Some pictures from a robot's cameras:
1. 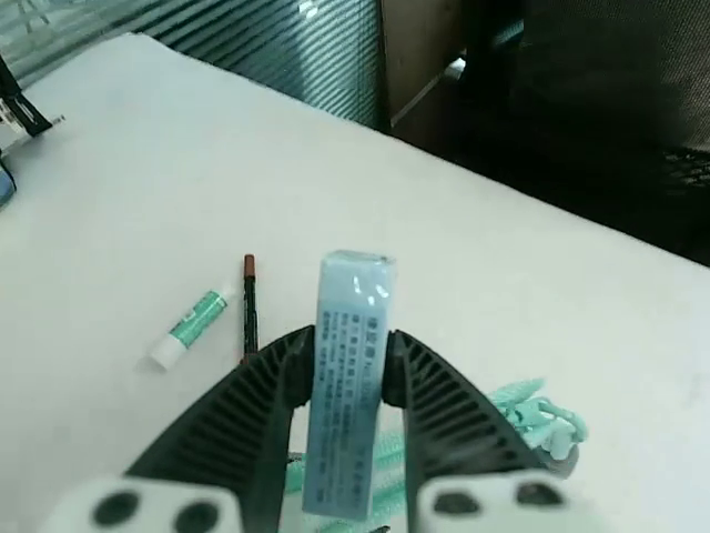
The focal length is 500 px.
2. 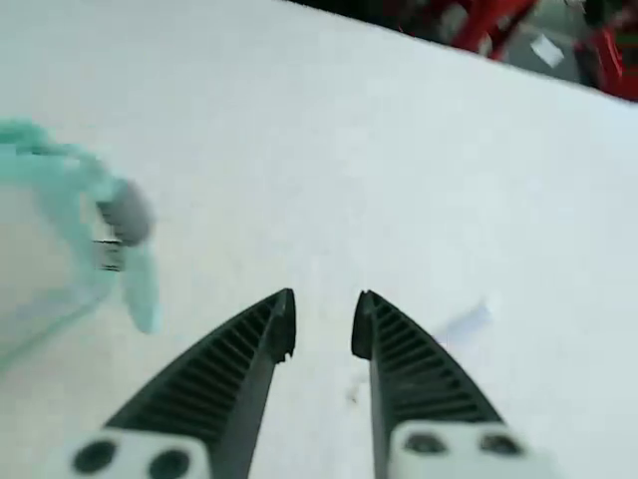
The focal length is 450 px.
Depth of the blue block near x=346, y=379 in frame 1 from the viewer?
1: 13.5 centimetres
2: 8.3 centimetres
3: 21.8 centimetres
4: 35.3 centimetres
1
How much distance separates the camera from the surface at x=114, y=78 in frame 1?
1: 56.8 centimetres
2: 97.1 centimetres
1
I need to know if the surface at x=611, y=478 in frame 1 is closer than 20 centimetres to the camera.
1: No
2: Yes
1
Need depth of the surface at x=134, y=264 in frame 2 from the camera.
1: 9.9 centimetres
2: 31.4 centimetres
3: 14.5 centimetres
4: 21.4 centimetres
2
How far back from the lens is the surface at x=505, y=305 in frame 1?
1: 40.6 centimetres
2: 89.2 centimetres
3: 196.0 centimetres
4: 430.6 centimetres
1
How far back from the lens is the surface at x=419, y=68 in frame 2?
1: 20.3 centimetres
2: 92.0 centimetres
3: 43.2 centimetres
3
